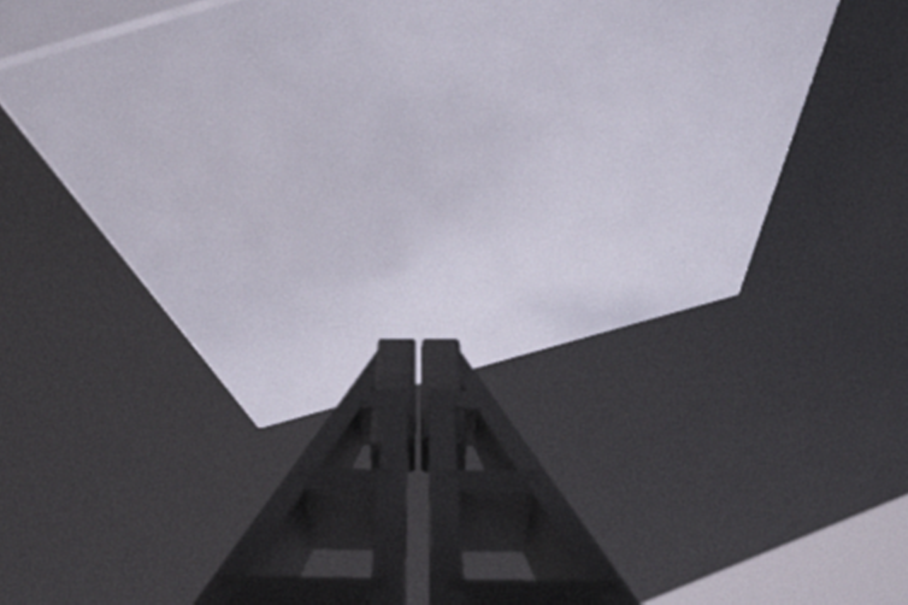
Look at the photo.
side offset from the gripper to the box at (x=409, y=158): Left 0.2 cm
tool tip to the box at (x=409, y=158) along axis: 1.2 cm
the surface at (x=849, y=257) lateral offset from the gripper axis: Right 12.3 cm
fingertip distance (the surface at (x=618, y=525)): 29.2 cm
end effector to the surface at (x=849, y=257) axial: 8.8 cm
